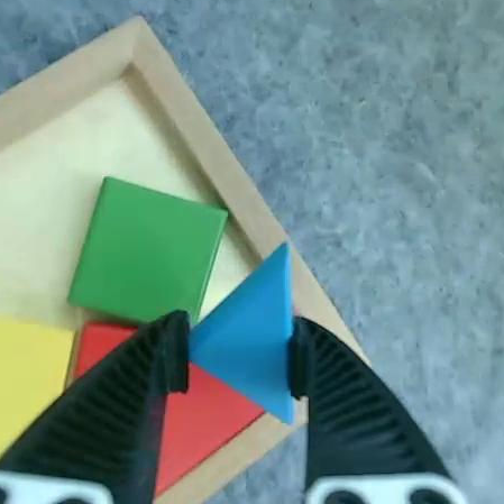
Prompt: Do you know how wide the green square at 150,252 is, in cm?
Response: 3.5 centimetres

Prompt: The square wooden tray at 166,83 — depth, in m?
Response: 0.142 metres

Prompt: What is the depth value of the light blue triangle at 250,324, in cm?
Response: 11.1 centimetres

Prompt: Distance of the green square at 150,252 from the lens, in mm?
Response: 138 millimetres

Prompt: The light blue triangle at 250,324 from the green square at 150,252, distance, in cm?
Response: 4.1 centimetres

